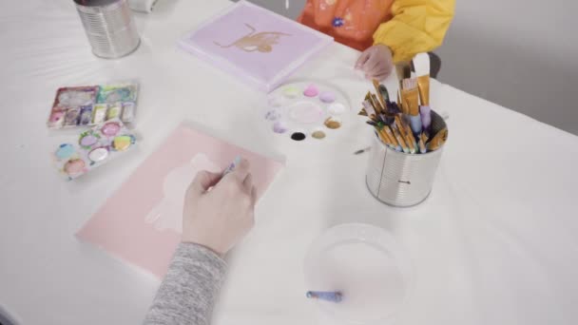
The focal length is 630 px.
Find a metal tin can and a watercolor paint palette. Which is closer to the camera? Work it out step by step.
Metal tin can: pixel (402, 172), depth ≈ 85.7 cm
Watercolor paint palette: pixel (93, 105), depth ≈ 106.6 cm
Comparison: 85.7 < 106.6
Answer: metal tin can
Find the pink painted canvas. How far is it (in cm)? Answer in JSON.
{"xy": [163, 199], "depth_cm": 92.2}
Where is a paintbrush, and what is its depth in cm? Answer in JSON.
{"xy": [423, 87], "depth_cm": 82.8}
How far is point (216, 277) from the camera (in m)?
0.816
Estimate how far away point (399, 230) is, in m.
0.883
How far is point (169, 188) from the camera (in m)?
0.934
